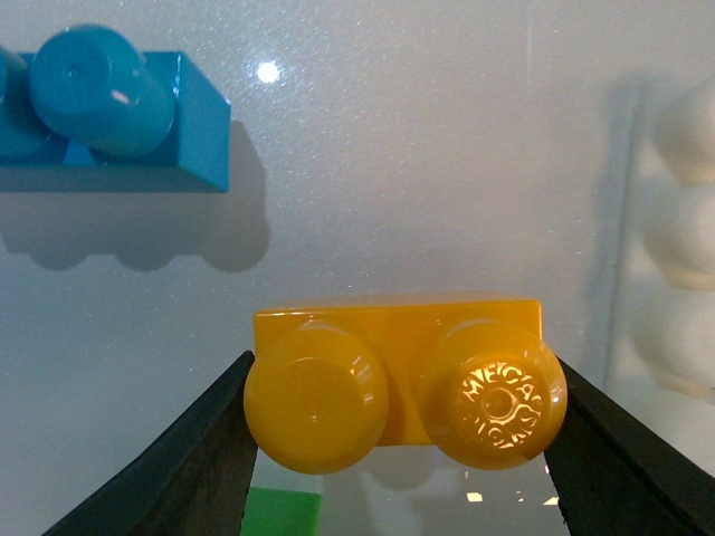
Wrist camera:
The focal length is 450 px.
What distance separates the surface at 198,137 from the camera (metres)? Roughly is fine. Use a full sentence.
The surface at 198,137 sits 0.13 m from the camera.
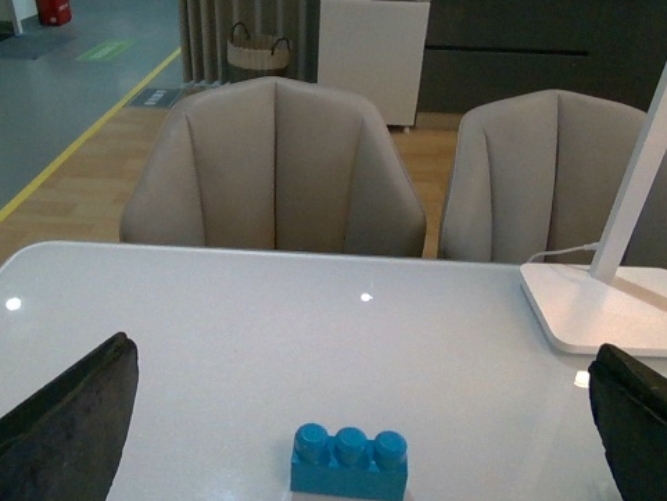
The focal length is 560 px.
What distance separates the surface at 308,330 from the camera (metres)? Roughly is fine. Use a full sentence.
The surface at 308,330 sits 0.67 m from the camera.
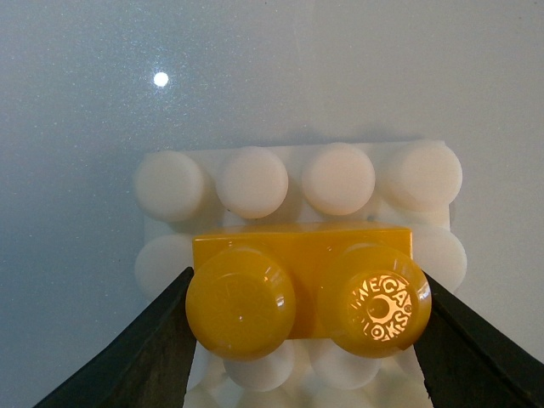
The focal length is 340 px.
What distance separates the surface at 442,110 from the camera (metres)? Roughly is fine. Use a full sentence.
The surface at 442,110 sits 0.14 m from the camera.
